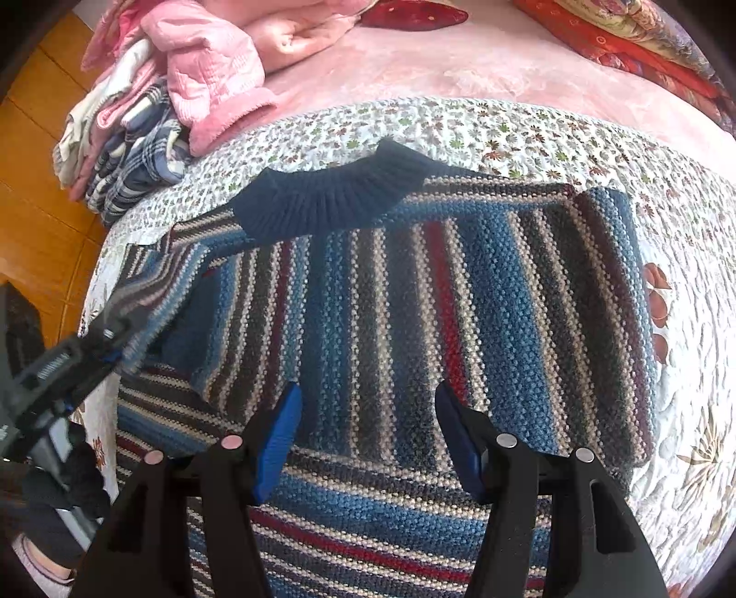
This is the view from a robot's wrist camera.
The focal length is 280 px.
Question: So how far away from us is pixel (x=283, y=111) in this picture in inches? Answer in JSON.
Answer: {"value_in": 12.8}

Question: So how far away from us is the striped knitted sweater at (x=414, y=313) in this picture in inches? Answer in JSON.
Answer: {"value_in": 6.3}

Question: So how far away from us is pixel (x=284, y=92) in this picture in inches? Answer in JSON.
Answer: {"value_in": 13.9}

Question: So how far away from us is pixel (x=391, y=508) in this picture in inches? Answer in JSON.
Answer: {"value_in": 5.5}

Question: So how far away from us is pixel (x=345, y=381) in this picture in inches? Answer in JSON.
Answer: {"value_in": 6.4}

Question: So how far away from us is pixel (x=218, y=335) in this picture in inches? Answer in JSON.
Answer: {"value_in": 8.2}

